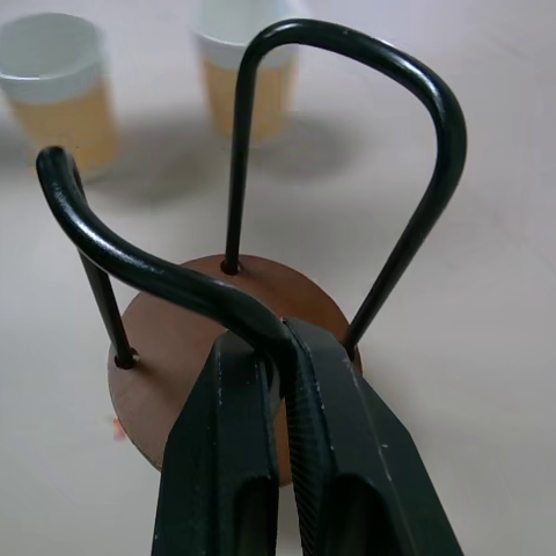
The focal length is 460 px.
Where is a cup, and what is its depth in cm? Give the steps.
Pixel: (58, 93)
Edges: (8, 103), (109, 88)
Size in the image = √((109 − 8)² + (103 − 88)²) = 102 px
Physical size ≈ 6.0 cm
Depth = focal length × physical size / size in the image = 460 × 6.0 / 102 = 27.1 cm
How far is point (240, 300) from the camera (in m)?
0.072
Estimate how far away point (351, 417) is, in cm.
6.5
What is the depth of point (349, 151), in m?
0.325
